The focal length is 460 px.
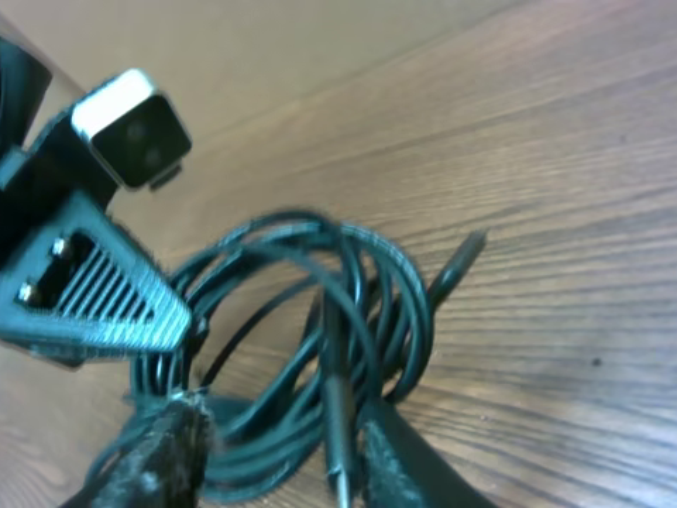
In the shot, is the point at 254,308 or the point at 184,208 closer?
the point at 254,308

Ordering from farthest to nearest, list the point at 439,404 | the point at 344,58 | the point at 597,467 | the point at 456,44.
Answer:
the point at 344,58
the point at 456,44
the point at 439,404
the point at 597,467

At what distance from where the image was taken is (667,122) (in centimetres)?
27.6

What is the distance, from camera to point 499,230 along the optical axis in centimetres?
29.9

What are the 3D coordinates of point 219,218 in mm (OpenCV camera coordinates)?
(-149, -45, 560)

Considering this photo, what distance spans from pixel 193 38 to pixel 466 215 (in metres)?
0.494

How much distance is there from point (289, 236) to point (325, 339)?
49 millimetres

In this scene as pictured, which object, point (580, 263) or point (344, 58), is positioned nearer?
point (580, 263)

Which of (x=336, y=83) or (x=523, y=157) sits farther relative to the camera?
(x=336, y=83)

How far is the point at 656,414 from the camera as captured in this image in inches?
7.80

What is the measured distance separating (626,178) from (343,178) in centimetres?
23.5

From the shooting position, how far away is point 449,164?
0.365m

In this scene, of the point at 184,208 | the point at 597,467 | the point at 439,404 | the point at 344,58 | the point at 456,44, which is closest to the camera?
the point at 597,467

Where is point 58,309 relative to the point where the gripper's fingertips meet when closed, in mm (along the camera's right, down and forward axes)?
(-95, -13, 67)

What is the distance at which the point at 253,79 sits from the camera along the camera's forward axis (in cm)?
64.4

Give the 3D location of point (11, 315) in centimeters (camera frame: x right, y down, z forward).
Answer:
(-12.0, 2.3, 15.5)

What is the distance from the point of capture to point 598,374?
8.59 inches

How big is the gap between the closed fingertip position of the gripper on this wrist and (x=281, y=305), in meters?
0.290

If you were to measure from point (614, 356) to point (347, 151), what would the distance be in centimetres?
31.4

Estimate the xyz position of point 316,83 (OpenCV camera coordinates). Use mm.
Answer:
(-30, -228, 612)

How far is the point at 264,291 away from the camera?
410 mm

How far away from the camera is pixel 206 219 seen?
58.1 cm

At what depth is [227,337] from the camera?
40.0 cm

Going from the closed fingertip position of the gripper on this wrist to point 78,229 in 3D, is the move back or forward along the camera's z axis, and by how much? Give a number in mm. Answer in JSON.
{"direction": "forward", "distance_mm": 76}

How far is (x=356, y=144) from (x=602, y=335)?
30.2cm

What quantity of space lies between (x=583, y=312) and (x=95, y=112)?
24.9 centimetres

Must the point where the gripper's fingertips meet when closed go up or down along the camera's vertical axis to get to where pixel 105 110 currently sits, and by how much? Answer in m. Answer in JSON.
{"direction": "up", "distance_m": 0.097}
